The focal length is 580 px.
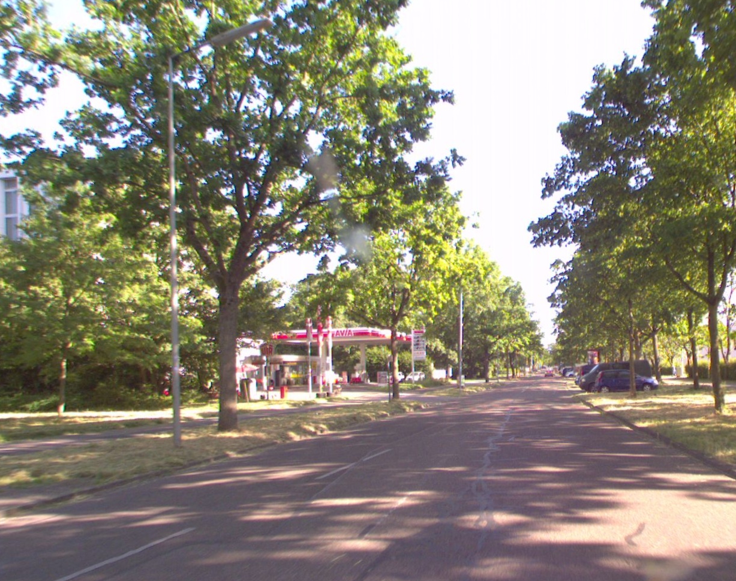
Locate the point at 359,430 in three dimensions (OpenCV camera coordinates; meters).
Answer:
(-0.15, 4.29, 18.43)

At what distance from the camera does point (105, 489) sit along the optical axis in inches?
413

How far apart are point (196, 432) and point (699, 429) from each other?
13281 millimetres

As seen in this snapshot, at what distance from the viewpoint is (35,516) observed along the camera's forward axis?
8.77 metres

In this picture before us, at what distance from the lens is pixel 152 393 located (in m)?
35.6

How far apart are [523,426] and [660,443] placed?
5.11 metres

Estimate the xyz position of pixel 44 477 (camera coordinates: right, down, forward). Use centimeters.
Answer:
(-523, 320, 1129)

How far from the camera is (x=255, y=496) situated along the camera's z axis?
27.1 feet

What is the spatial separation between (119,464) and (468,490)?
24.8 feet

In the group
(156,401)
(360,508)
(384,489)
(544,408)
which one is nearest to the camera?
(360,508)

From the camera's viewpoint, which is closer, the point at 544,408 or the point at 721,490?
the point at 721,490

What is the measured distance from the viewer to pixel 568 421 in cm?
1623

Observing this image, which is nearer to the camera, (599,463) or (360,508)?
(360,508)

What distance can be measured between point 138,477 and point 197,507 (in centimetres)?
374

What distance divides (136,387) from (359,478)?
37084 millimetres

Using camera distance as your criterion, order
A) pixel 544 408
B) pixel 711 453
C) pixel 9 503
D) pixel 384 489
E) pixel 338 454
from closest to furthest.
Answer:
pixel 384 489 → pixel 711 453 → pixel 9 503 → pixel 338 454 → pixel 544 408

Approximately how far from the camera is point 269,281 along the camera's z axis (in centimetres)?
3790

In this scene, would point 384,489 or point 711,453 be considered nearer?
point 384,489

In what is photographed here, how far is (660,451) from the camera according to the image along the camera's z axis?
31.1ft

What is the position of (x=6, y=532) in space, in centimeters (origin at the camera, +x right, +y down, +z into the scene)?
(-399, 280, 772)

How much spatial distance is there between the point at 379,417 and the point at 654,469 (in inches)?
632

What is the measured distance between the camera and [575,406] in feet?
76.5

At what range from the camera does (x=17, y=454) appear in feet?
50.4
